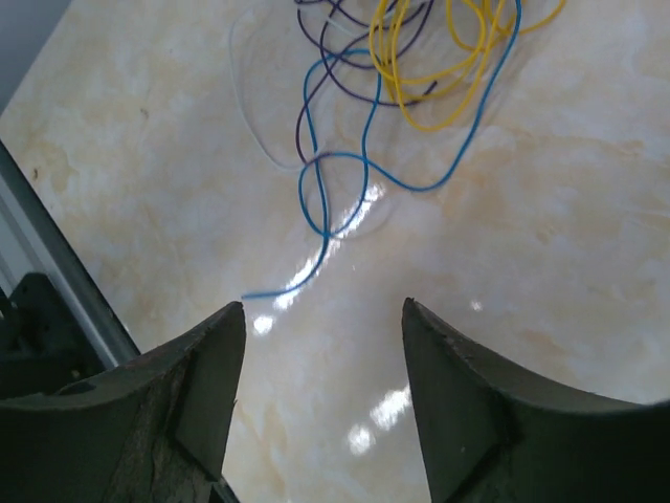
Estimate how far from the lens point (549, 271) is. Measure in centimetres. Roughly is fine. 18 centimetres
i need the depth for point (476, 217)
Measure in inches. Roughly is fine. 8 inches
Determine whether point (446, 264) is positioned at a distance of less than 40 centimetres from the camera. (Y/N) Y
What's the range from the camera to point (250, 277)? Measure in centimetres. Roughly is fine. 25 centimetres
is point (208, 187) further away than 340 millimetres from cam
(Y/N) N
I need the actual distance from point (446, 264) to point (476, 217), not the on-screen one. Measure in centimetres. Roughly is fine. 3 centimetres
